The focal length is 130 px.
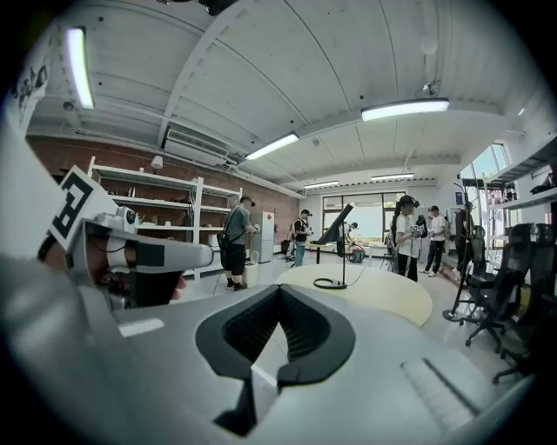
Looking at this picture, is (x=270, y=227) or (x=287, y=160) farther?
(x=270, y=227)

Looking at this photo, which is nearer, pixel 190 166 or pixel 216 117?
pixel 216 117

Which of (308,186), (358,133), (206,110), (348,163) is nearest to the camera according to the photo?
(206,110)

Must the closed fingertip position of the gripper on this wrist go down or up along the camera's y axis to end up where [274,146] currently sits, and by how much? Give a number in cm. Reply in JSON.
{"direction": "up", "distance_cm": 126.7}

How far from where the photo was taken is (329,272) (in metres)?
0.946

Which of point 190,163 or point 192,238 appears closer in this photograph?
point 192,238

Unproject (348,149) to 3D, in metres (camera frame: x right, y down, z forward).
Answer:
(1.436, -1.515, 2.411)

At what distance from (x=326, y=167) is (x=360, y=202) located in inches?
88.92

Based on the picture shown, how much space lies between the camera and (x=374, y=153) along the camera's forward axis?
2.335 metres

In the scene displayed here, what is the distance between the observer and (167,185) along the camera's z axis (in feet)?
6.590

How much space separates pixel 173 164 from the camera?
2157mm

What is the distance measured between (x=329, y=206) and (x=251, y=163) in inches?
137.26

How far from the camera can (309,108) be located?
1484 millimetres

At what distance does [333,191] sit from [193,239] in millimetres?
4833

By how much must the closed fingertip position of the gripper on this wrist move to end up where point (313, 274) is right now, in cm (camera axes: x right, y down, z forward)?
(25.1, 34.3, 81.4)

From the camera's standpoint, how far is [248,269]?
77.81 inches

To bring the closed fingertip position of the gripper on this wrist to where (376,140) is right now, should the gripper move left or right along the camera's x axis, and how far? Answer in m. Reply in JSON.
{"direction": "right", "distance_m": 1.796}

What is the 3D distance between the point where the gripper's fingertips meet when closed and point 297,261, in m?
2.897

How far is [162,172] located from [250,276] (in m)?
2.637

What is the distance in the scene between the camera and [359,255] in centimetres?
350.3

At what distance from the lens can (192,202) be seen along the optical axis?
7.245 ft

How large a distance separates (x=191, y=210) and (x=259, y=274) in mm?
1879

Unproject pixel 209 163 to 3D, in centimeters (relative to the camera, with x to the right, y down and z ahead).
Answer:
(-162.2, -130.0, 262.4)

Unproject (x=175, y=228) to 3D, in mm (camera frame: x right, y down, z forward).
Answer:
(-1781, 120, 1867)

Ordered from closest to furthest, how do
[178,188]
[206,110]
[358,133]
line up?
[206,110]
[358,133]
[178,188]

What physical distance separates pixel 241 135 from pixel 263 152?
56.1 cm

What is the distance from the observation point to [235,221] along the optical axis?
174.8 cm
